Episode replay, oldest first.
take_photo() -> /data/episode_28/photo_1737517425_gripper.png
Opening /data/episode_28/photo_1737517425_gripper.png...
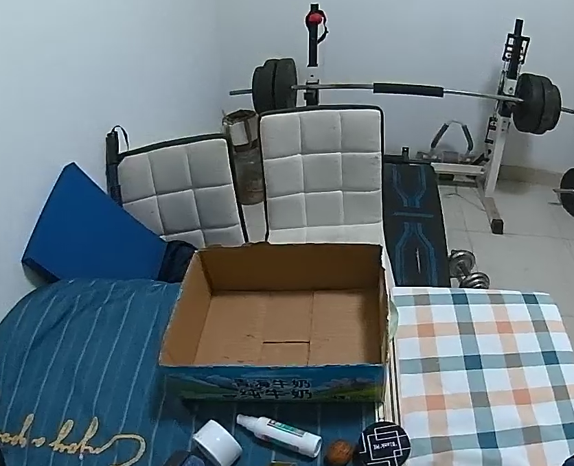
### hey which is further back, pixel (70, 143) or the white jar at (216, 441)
pixel (70, 143)

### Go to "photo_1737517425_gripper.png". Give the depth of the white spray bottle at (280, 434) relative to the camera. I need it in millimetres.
525

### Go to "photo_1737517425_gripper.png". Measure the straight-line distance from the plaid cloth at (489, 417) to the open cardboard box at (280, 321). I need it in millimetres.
379

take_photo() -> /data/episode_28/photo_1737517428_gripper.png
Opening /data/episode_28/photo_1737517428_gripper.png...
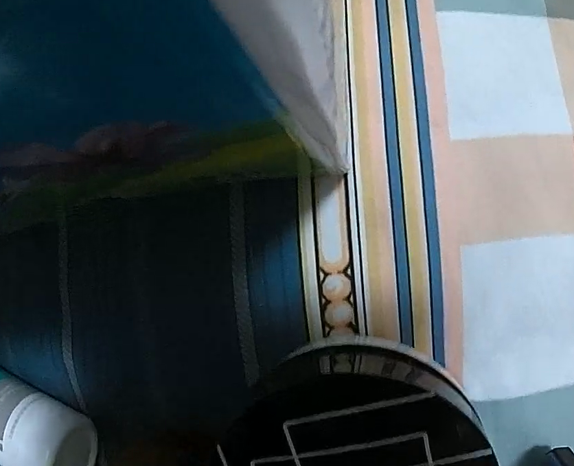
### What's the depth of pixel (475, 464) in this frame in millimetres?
75

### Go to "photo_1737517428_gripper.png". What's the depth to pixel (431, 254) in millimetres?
102

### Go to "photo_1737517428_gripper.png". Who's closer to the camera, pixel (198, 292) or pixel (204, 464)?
pixel (204, 464)

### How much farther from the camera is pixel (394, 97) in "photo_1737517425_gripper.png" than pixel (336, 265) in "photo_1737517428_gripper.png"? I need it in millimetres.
2009

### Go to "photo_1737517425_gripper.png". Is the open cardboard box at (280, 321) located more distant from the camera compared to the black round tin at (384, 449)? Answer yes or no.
Yes

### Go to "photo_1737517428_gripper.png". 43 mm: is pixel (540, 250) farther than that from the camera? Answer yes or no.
Yes

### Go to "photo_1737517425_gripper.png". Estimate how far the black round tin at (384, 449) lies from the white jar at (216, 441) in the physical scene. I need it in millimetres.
224

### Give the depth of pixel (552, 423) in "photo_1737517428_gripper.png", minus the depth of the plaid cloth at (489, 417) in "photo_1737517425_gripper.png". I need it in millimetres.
-421

